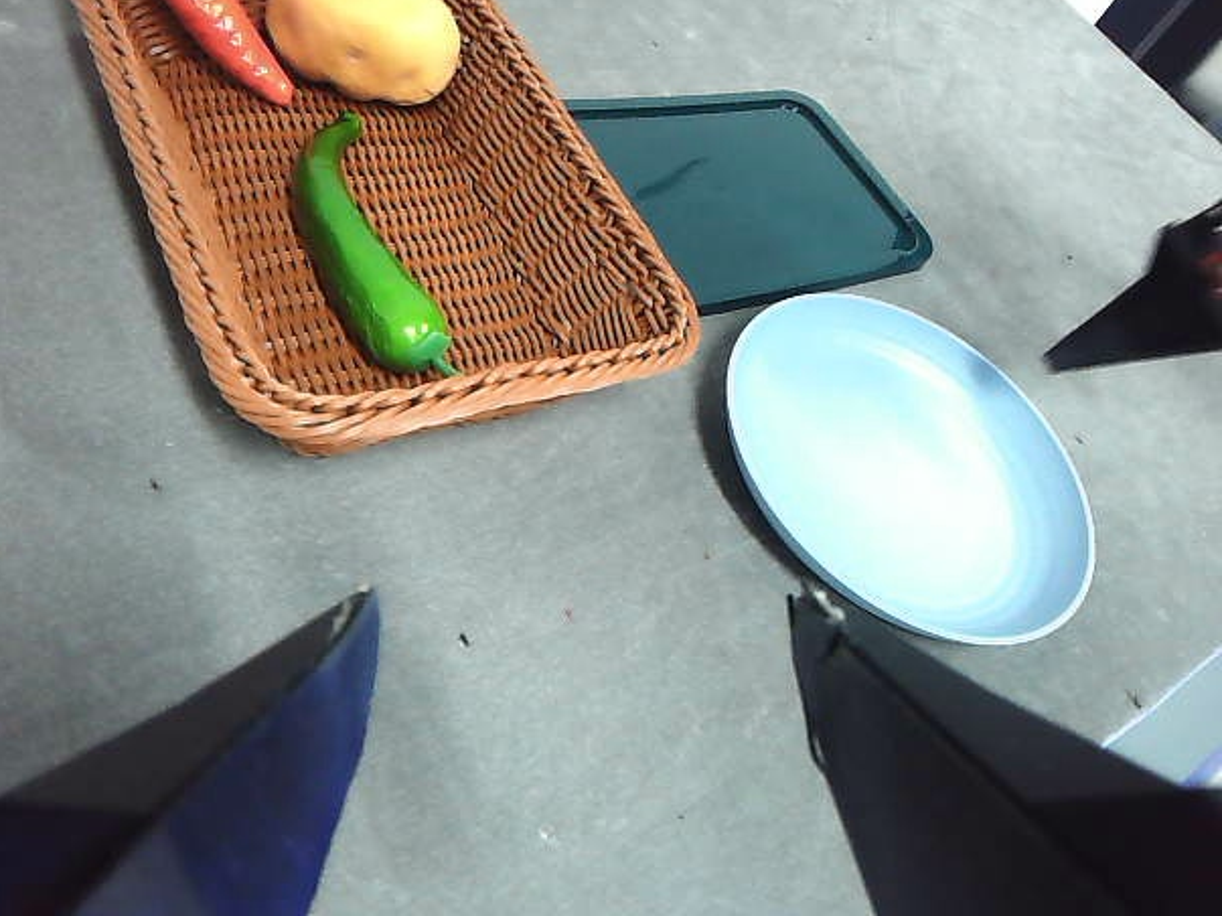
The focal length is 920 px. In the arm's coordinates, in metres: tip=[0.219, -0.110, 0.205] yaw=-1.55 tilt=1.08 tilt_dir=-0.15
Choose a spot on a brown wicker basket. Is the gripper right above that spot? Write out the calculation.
Brown wicker basket: at (576, 205)
Spot straight below the gripper: below the picture
Error right in the picture ~ 0.037 m
Error up in the picture ~ 0.284 m
Picture right, in the arm's axes = (cos(yaw), sin(yaw)) = (cos(-1.55), sin(-1.55)) = (0.021, -1.000)
Picture up, in the arm's axes = (-sin(yaw), cos(yaw)) = (1.000, 0.021)
Move = error right * picture right + error up * picture up = 0.037 * (0.021, -1.000) + 0.284 * (1.000, 0.021) = (0.285, -0.031) m
New position = tip + move = (0.219, -0.110) + (0.285, -0.031) = (0.504, -0.141) m
Length of the move = sqrt(0.285**2 + (-0.031)**2) = 0.287 m
Lined up (within 0.02 m)? 0.287 >= 0.02, so no
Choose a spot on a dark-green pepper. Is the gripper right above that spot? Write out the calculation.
Dark-green pepper: at (361, 260)
Spot straight below the gripper: below the picture
Error right in the picture ~ -0.049 m
Error up in the picture ~ 0.222 m
Picture right, in the arm's axes = (cos(yaw), sin(yaw)) = (cos(-1.55), sin(-1.55)) = (0.021, -1.000)
Picture up, in the arm's axes = (-sin(yaw), cos(yaw)) = (1.000, 0.021)
Move = error right * picture right + error up * picture up = -0.049 * (0.021, -1.000) + 0.222 * (1.000, 0.021) = (0.221, 0.054) m
New position = tip + move = (0.219, -0.110) + (0.221, 0.054) = (0.440, -0.056) m
Length of the move = sqrt(0.221**2 + 0.054**2) = 0.228 m
Lined up (within 0.02 m)? 0.228 >= 0.02, so no
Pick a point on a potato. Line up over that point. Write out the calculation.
Potato: at (365, 23)
Spot straight below the gripper: below the picture
Error right in the picture ~ -0.071 m
Error up in the picture ~ 0.350 m
Picture right, in the arm's axes = (cos(yaw), sin(yaw)) = (cos(-1.55), sin(-1.55)) = (0.021, -1.000)
Picture up, in the arm's axes = (-sin(yaw), cos(yaw)) = (1.000, 0.021)
Move = error right * picture right + error up * picture up = -0.071 * (0.021, -1.000) + 0.350 * (1.000, 0.021) = (0.349, 0.078) m
New position = tip + move = (0.219, -0.110) + (0.349, 0.078) = (0.568, -0.032) m
Length of the move = sqrt(0.349**2 + 0.078**2) = 0.358 m
Lined up before moving (within 0.02 m)? 0.358 >= 0.02, so no
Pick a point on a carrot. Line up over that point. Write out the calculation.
Carrot: at (203, 3)
Spot straight below the gripper: below the picture
Error right in the picture ~ -0.138 m
Error up in the picture ~ 0.338 m
Picture right, in the arm's axes = (cos(yaw), sin(yaw)) = (cos(-1.55), sin(-1.55)) = (0.021, -1.000)
Picture up, in the arm's axes = (-sin(yaw), cos(yaw)) = (1.000, 0.021)
Move = error right * picture right + error up * picture up = -0.138 * (0.021, -1.000) + 0.338 * (1.000, 0.021) = (0.335, 0.145) m
New position = tip + move = (0.219, -0.110) + (0.335, 0.145) = (0.554, 0.035) m
Length of the move = sqrt(0.335**2 + 0.145**2) = 0.365 m
Lined up before moving (within 0.02 m)? 0.365 >= 0.02, so no
